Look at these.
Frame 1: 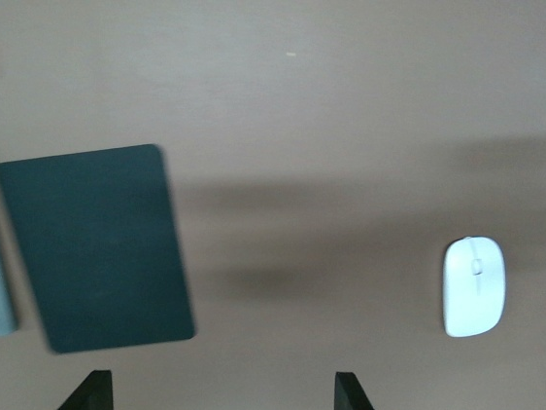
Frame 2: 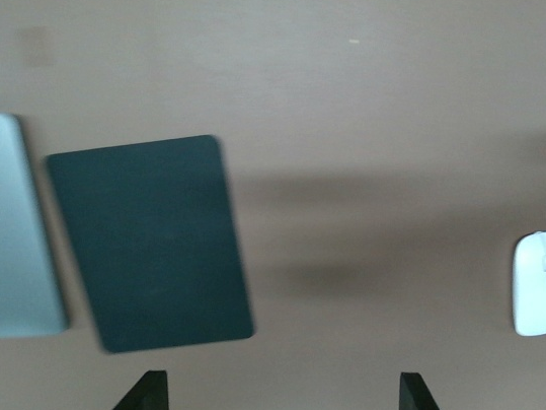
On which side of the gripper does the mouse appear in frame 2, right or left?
Right.
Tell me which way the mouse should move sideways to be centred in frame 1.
Left.
